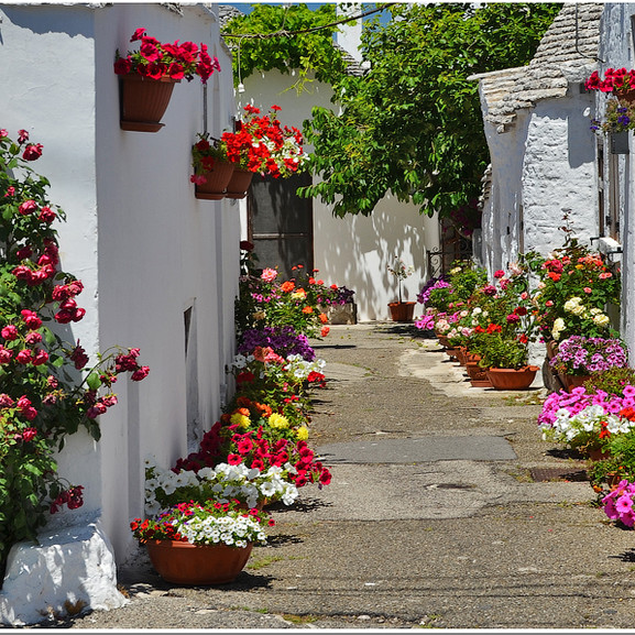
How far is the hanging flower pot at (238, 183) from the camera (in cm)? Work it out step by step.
Edge pixels: (243, 169), (234, 199)
Real size ≈ 27.4 cm
Size in pixels = √((243 − 234)² + (199 − 169)²) = 31 px
Focal length ≈ 1200 px
Distance from the camera = focal length × real size / size in pixels = 1200 × 27.4 / 31 = 1060.6 cm
